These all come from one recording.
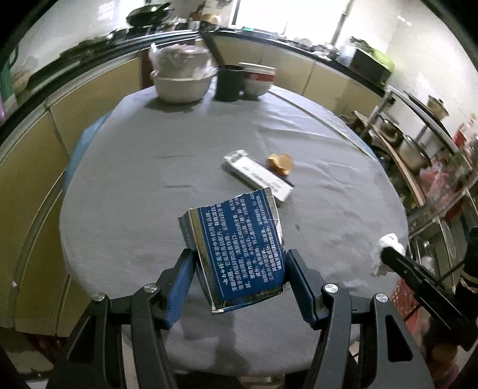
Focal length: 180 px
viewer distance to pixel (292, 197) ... 31.0 centimeters
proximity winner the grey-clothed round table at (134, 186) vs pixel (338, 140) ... the grey-clothed round table at (134, 186)
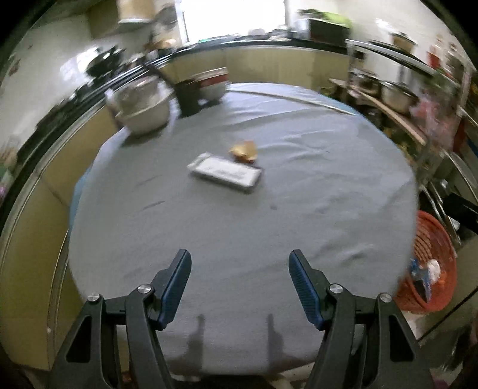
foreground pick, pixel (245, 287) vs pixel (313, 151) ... pixel (245, 287)
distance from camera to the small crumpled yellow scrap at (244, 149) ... 34.2 centimeters
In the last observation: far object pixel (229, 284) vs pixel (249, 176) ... pixel (249, 176)
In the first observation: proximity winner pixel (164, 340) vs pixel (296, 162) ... pixel (164, 340)
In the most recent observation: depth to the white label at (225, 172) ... 31.6 centimeters
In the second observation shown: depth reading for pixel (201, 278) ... 22.5 centimeters
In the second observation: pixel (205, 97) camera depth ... 49.7 centimeters
